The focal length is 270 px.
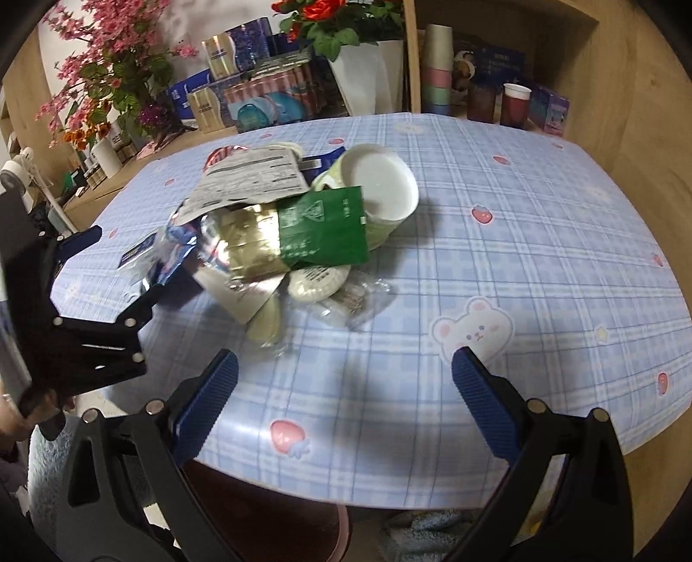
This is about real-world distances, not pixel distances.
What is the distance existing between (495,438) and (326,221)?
0.16 metres

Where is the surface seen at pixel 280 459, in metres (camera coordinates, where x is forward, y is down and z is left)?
(0.145, 0.123, 0.044)

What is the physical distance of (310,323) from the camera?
0.20 metres

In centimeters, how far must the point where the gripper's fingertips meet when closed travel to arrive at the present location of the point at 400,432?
7.3

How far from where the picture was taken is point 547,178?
0.966 feet

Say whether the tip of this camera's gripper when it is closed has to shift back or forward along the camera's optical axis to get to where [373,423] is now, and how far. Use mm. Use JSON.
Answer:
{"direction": "forward", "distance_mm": 24}

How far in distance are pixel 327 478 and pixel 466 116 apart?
71.2 cm

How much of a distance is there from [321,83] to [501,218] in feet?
1.90

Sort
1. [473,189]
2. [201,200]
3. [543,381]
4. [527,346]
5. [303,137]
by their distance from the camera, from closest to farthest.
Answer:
[543,381], [527,346], [201,200], [473,189], [303,137]

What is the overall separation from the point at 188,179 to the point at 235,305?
0.37 metres

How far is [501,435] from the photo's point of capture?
63 mm

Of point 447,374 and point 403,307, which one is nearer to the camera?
point 447,374

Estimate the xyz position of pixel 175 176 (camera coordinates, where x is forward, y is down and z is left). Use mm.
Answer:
(456, -218, 367)

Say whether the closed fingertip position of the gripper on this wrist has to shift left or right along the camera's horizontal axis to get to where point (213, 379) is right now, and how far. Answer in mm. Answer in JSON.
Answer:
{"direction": "left", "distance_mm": 50}

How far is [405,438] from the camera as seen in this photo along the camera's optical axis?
0.472 feet

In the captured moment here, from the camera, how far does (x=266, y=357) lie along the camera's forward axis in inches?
7.53

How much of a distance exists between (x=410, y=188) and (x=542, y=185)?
0.24m

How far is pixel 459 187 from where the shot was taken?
29.1cm

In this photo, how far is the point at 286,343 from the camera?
0.20 metres

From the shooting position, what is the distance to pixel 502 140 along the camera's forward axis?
1.235 ft

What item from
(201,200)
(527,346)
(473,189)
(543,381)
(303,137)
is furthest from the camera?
(303,137)

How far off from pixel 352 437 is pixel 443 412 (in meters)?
0.06

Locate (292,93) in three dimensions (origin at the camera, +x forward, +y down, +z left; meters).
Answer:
(0.466, -0.397, 0.116)

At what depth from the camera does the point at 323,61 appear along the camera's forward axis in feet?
1.75

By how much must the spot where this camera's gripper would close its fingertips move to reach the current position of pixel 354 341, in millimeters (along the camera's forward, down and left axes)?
(62, 10, -4)

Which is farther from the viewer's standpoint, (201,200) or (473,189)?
(473,189)
